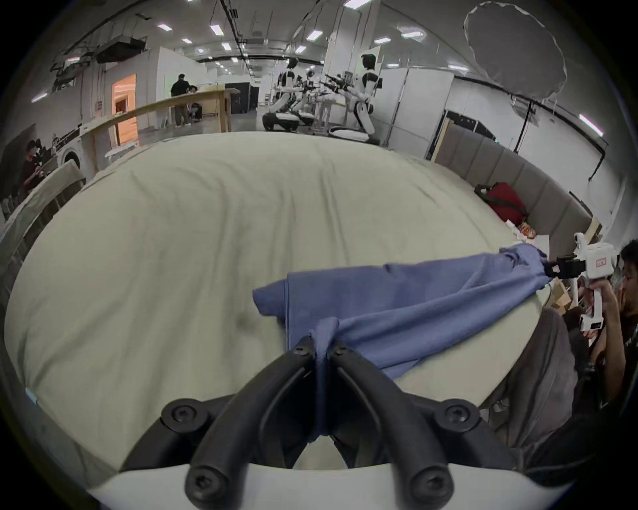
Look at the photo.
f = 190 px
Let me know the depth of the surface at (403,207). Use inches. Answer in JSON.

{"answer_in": 14.7}

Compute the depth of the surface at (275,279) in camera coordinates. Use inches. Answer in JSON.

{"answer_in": 7.3}

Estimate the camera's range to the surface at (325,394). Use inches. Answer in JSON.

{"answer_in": 3.2}

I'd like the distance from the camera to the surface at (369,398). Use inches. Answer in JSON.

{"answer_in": 2.3}

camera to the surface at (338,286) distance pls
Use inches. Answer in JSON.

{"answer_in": 6.6}

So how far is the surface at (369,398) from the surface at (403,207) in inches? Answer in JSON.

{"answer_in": 15.3}

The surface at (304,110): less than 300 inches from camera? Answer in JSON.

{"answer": true}

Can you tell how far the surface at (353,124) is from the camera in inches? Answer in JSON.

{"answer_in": 143.4}

